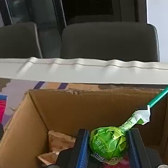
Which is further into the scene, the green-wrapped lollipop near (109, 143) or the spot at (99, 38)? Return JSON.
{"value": "spot at (99, 38)"}

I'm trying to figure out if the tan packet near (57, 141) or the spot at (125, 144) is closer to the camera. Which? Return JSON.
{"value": "spot at (125, 144)"}

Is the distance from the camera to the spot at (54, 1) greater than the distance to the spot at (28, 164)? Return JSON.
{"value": true}

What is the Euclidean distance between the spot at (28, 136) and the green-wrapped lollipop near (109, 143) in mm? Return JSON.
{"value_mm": 228}

